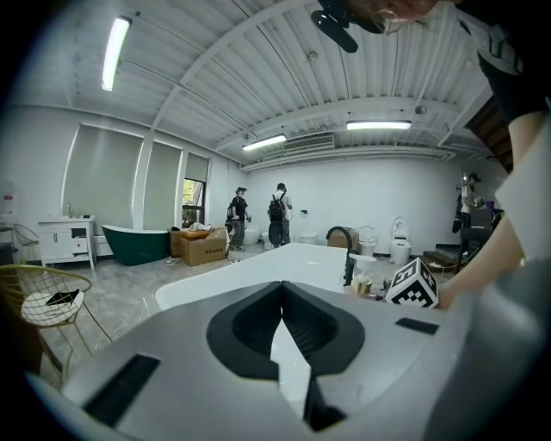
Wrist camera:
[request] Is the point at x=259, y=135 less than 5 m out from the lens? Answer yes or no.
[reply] Yes
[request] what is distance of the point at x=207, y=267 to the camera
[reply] 2.01 m
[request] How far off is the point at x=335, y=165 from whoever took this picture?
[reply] 3.09 m
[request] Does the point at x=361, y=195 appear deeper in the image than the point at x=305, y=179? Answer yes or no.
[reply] No
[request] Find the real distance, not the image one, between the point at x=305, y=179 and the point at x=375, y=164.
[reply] 1.89 m
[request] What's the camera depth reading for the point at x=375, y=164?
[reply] 2.62 m
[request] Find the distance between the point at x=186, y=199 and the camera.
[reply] 2.99 m
